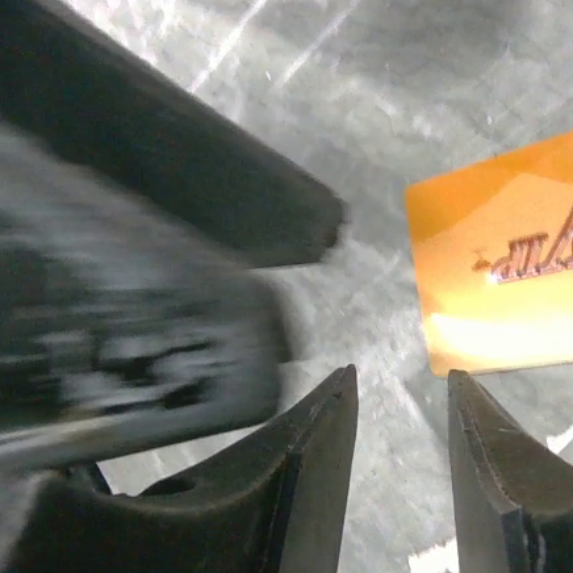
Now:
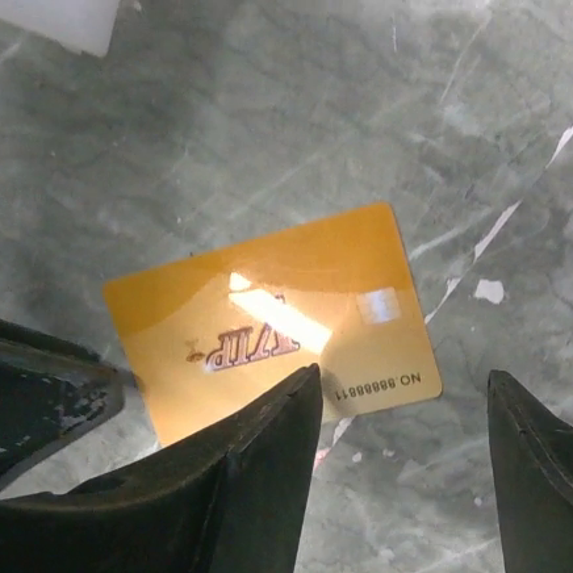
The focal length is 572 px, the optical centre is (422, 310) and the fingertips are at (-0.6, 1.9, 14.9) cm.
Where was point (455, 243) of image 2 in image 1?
out of view
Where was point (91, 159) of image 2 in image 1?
[418, 66]
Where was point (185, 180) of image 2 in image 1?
[502, 78]
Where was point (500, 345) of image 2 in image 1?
out of view
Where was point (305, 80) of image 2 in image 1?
out of view
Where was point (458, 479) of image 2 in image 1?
out of view
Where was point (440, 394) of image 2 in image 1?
out of view
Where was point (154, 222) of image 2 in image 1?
[464, 124]
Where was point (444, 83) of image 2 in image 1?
out of view
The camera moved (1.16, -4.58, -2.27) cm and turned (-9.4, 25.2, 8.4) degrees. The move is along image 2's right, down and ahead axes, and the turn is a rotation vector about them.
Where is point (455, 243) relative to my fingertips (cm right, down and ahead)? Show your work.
Same point in image 1: out of view, so can't triangulate
Depth: about 14.6 cm
Right of the camera = (x - centre x) * depth / focal length = (455 - 422) * 14.6 / 572 = 0.8 cm
Down from the camera = (y - centre y) * depth / focal length = (243 - 310) * 14.6 / 572 = -1.7 cm
From the fingertips = (right, down, depth) - fingertips = (0.8, -1.7, 14.6) - (-0.6, 1.9, 14.9) = (1.4, -3.6, -0.3) cm
Would closing now pinch that exact spot? no
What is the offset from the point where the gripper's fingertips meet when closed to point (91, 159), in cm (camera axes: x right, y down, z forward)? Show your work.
Same point in image 1: (418, 66)
Lens distortion: small
Corrected for the turn = (418, 66) rotated by (9.4, -25.2, -8.4) degrees = (79, -73)
Shift in y = -73 - 159 = -232 px
Pixels from centre = -73 - 310 = -383 px
Depth = (focal length * move down - pixels from centre * move ahead) / shift = (572 * (-4.58) - (-383) * (-2.27)) / (-232) = (-2619.76 - 869.41) / (-232) = -3489.17 / (-232) = 15.0 cm
Right of the camera = (x - centre x) * depth / focal length = (91 - 422) * 15.0 / 572 = -8.7 cm
Down from the camera = (y - centre y) * depth / focal length = (159 - 310) * 15.0 / 572 = -4.0 cm
From the fingertips = (right, down, depth) - fingertips = (-8.7, -4.0, 15.0) - (-0.6, 1.9, 14.9) = (-8.1, -5.9, 0.1) cm
Would closing now pinch that exact spot? no
